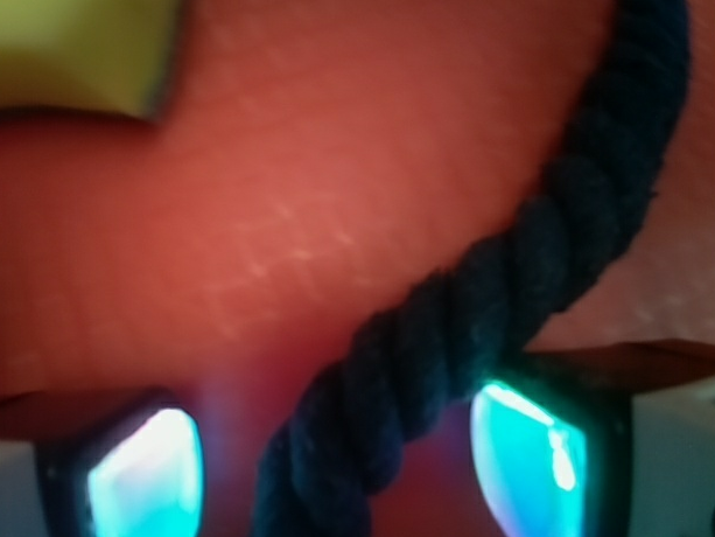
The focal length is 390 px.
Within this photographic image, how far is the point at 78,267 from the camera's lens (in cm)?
7.3

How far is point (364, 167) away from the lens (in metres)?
0.081

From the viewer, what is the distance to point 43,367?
7.1 cm

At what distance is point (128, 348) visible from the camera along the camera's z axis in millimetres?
74

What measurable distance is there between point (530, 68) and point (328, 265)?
0.208 feet

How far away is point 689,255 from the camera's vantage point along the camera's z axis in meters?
0.085

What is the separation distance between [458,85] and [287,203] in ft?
0.148

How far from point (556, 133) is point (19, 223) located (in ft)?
0.384

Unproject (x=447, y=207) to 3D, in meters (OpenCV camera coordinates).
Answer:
(0.019, -0.013, 0.082)

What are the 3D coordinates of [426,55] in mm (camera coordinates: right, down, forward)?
(15, -46, 83)

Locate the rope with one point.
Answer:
[475,316]

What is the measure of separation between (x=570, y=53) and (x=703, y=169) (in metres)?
0.042

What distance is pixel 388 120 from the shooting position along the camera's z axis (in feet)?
0.267

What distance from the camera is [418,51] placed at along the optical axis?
0.083m

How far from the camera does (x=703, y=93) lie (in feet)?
0.284
